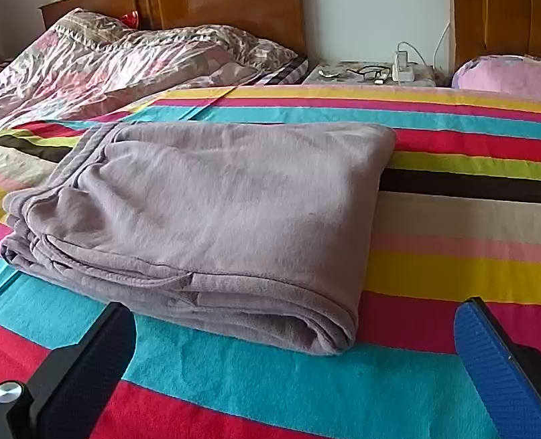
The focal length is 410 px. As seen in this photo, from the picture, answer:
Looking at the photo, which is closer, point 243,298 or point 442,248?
point 243,298

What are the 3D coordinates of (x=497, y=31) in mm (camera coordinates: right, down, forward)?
(856, -709, 1272)

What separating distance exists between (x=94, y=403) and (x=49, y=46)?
205.3 cm

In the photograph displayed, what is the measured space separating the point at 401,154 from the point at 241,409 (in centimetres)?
32.6

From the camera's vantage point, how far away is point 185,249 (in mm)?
256

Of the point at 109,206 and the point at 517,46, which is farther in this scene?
the point at 517,46

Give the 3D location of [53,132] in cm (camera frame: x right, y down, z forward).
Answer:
(-37.6, -14.4, 62.9)

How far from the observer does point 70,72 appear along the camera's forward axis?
5.181ft

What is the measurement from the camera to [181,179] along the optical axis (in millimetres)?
331

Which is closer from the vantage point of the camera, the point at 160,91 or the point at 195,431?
the point at 195,431

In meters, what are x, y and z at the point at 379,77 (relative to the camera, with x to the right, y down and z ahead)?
(0.402, -0.526, 1.425)

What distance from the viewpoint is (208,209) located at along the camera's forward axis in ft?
0.98

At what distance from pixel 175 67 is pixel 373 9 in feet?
2.83

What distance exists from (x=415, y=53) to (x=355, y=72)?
31.1 centimetres

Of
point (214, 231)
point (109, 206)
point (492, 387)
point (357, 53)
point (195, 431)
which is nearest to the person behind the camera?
point (492, 387)

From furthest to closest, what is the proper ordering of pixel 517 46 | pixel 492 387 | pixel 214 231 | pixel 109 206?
pixel 517 46 > pixel 109 206 > pixel 214 231 > pixel 492 387

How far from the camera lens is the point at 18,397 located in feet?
0.22

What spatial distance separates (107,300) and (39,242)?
0.08 m

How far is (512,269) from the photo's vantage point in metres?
0.27

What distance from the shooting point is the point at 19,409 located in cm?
6.7

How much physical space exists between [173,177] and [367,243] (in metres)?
0.17

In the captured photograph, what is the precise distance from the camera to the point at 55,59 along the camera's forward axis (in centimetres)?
160.7

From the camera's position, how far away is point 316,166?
31.7 cm
